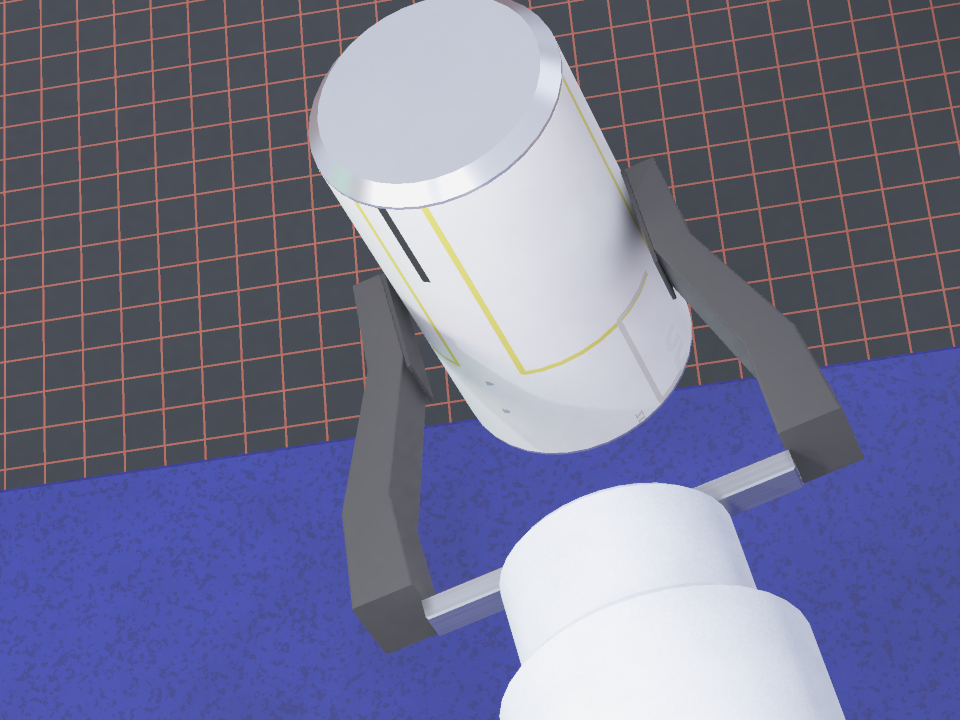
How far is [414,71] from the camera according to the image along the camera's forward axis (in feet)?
2.269

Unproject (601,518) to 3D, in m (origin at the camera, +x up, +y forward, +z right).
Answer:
(-0.036, 0.640, 0.028)

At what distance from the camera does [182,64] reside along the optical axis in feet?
6.768

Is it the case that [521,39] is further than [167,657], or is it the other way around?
[167,657]

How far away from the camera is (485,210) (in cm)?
67.6

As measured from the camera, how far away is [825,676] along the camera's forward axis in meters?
0.624

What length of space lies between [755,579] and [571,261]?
257 mm

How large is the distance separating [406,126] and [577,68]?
4.374ft

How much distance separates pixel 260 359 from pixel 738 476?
1.291 m

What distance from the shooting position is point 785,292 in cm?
189.2

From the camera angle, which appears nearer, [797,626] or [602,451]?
[797,626]

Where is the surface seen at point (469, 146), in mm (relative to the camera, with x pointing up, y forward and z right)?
(51, 672, -2)

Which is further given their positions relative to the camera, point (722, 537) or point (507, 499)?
point (507, 499)

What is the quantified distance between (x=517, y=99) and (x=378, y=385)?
8.4 cm

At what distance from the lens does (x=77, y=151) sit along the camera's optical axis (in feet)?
6.700

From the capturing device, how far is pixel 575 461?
962 mm

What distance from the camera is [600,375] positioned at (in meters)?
0.735
